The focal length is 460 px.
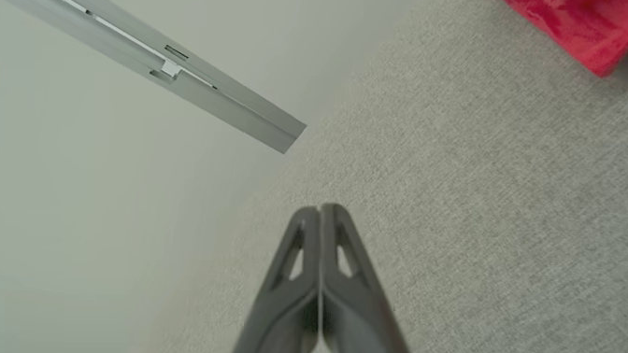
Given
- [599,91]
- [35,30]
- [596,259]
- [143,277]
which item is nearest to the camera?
[596,259]

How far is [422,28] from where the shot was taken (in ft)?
1.114

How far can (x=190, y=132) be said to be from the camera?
781 mm

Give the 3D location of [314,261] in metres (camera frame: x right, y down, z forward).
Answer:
(0.000, 0.016, 0.085)

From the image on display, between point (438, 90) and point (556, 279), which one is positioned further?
point (438, 90)

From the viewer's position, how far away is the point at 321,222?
9.7 cm

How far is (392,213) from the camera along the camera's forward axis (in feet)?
0.844

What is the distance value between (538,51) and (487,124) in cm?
4.2

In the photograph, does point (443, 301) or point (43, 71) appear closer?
point (443, 301)

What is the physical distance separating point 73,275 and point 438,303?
3.133 ft

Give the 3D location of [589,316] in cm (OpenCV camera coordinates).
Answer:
(9.1, 4.6, 15.3)

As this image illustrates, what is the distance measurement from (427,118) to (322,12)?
0.460m

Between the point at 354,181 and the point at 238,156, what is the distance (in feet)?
1.764

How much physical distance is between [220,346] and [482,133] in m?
0.256

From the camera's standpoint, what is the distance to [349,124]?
36.1 cm

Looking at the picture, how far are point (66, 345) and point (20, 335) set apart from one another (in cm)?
10.6

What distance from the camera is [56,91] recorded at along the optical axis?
722 millimetres

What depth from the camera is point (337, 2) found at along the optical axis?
674 mm

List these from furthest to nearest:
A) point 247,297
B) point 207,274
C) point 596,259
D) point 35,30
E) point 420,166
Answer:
point 35,30, point 207,274, point 247,297, point 420,166, point 596,259

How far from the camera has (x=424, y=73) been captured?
303mm

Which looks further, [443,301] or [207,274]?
[207,274]

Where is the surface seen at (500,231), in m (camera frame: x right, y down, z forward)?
(0.078, 0.023, 0.195)

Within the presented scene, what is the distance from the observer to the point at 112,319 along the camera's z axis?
104.7 centimetres
